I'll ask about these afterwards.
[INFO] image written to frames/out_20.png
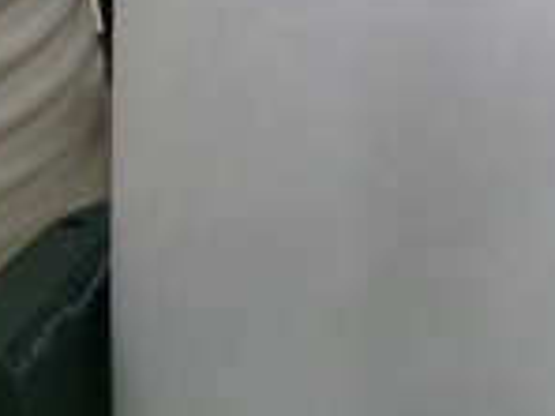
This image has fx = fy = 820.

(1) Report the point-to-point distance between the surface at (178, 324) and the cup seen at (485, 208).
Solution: ~1.0in
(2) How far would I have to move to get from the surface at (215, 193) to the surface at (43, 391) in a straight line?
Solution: ~0.9in
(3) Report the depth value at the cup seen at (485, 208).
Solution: ~2.1in
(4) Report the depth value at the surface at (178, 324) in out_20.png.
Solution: ~2.5in
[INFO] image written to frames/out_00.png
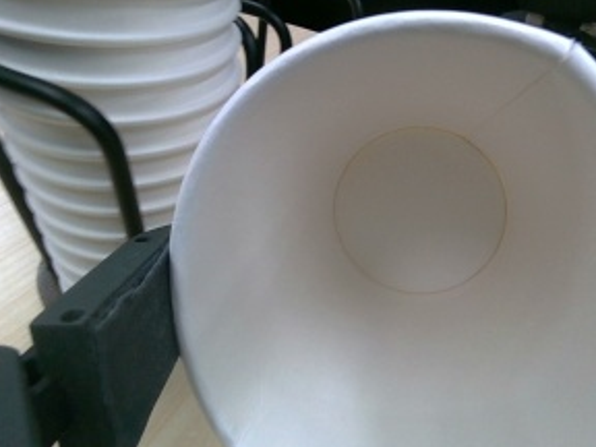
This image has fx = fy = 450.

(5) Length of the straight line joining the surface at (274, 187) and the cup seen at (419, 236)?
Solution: ~1.5in
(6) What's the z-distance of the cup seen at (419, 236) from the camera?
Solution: ~4.1in
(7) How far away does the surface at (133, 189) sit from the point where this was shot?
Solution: ~5.9in
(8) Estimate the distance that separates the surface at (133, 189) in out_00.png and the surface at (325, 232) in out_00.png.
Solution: ~2.9in
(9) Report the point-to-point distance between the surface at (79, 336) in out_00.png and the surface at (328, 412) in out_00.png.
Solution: ~1.8in
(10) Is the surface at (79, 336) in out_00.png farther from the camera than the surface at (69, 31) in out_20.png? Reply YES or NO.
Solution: NO
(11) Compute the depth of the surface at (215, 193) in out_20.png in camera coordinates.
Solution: ~2.4in
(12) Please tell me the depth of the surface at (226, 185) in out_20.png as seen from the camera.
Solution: ~2.4in
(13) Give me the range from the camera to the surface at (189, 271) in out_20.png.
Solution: ~2.5in
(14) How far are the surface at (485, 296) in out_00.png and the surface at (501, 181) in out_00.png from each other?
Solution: ~1.0in
